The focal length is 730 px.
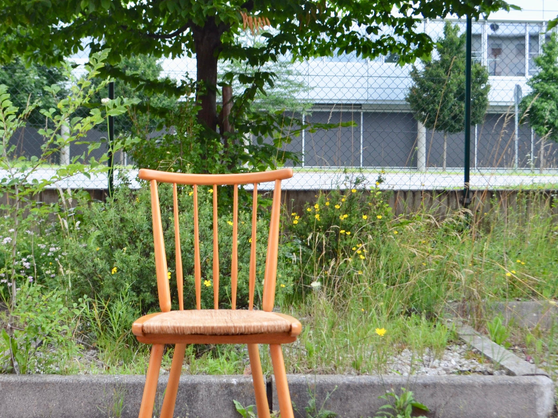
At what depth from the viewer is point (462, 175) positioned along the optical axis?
22.7ft

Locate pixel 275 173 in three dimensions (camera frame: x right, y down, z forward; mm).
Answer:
(-15, -137, 2779)

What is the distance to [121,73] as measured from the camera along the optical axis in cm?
590

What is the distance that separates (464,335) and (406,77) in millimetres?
3435

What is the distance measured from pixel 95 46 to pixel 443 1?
294 centimetres

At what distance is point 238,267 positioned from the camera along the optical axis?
413 cm

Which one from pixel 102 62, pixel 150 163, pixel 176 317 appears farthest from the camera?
pixel 150 163

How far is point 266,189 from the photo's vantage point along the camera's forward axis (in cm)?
693

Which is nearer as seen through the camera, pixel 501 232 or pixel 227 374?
pixel 227 374

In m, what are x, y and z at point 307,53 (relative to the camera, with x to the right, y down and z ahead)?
(0.26, -1.44, 6.80)

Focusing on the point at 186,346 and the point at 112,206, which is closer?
the point at 186,346

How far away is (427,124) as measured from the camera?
654 cm

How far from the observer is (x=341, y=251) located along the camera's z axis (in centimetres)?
526

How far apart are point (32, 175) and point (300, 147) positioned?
121 inches

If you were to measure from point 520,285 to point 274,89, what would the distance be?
305cm

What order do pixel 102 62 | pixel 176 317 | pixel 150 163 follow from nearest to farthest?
pixel 176 317 → pixel 102 62 → pixel 150 163

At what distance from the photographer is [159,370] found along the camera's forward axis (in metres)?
2.59

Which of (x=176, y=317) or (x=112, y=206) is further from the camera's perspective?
(x=112, y=206)

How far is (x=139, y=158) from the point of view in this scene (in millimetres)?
5470

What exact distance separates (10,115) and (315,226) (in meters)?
2.47

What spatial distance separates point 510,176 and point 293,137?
72.4 inches

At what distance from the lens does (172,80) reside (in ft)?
19.4

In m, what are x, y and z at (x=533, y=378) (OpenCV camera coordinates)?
(1.13, 0.76, 3.43)
